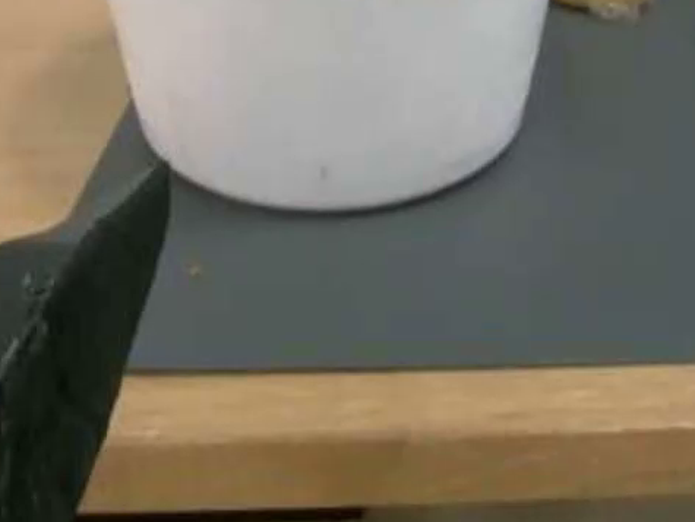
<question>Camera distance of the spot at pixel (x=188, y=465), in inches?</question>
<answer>8.4 inches</answer>
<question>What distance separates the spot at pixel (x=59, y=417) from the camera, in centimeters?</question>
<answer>9.5 centimeters</answer>
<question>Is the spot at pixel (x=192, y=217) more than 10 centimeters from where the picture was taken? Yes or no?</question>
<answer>yes</answer>
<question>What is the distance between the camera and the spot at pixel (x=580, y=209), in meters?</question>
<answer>0.279 meters</answer>
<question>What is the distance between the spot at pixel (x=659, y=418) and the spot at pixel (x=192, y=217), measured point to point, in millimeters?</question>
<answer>176 millimeters</answer>
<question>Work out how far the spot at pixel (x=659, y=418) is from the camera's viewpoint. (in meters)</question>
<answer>0.206 meters</answer>
